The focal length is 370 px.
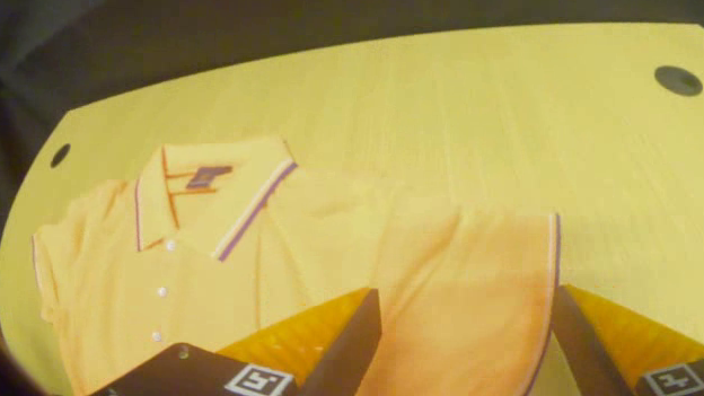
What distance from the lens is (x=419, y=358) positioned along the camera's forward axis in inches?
6.86

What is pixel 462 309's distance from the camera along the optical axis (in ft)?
0.606

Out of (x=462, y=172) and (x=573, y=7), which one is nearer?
(x=462, y=172)

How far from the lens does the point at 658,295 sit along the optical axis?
0.144m

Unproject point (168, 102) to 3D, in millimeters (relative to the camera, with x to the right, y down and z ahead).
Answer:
(-269, -132, 446)

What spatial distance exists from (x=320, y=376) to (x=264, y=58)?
17.89 inches

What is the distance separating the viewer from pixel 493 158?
0.249 meters

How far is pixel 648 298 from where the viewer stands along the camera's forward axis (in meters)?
0.146

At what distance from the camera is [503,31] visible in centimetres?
35.0

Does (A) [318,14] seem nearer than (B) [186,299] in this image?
No

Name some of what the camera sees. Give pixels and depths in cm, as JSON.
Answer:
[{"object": "shirt", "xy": [288, 258], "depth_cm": 24.2}, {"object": "pale wooden table", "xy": [536, 112], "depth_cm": 26.4}, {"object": "striped sleeve", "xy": [480, 315], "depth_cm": 17.9}]

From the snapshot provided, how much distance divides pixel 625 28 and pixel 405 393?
18.75 inches

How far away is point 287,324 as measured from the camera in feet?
0.424

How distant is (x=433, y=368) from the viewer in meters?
0.168

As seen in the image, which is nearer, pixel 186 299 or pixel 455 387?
pixel 455 387

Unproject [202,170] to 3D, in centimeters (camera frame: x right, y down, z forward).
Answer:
(-14.5, -2.3, 32.5)

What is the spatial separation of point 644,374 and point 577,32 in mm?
414

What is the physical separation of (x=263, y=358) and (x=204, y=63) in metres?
0.480
